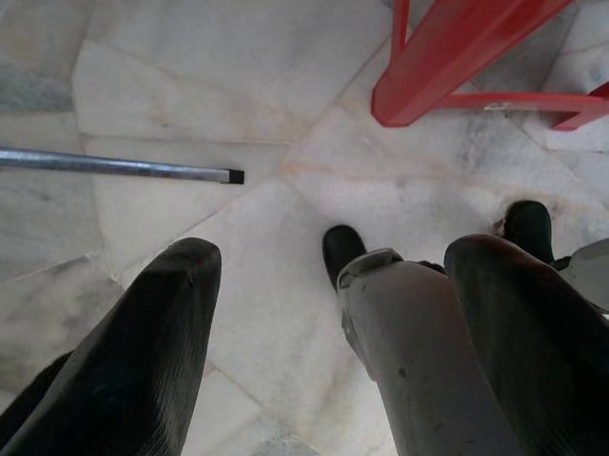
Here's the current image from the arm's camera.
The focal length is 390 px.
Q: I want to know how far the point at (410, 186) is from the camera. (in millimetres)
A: ~621 mm
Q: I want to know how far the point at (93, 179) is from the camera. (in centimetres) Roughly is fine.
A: ~61 cm
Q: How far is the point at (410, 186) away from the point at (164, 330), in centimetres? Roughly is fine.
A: ~60 cm
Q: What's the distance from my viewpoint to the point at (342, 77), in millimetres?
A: ~607 mm
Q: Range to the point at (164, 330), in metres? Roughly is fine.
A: ~0.06 m
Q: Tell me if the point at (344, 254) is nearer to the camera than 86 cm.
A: yes
